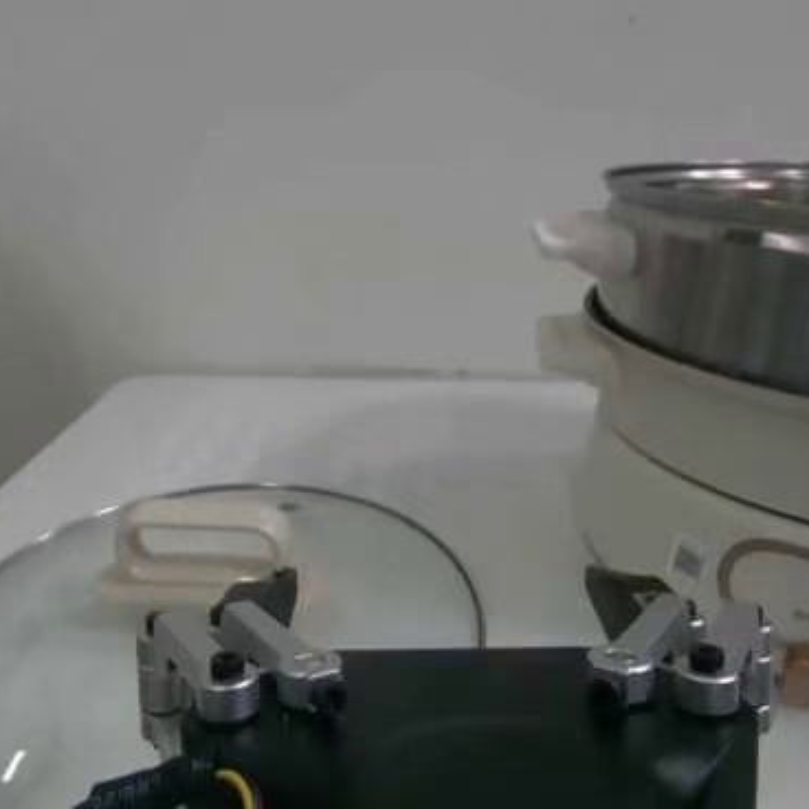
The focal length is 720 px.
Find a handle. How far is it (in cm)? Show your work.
Location: (579, 236)
Opposite edges: (537, 245), (634, 245)
Span in pixels = 634 - 537 = 97 px
Real span: about 4.7 cm
Depth = focal length * real span / span in pixels = 720 * 4.7 / 97 = 34.9 cm
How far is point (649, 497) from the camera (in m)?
0.365
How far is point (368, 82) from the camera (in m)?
0.627
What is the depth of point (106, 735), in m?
0.316
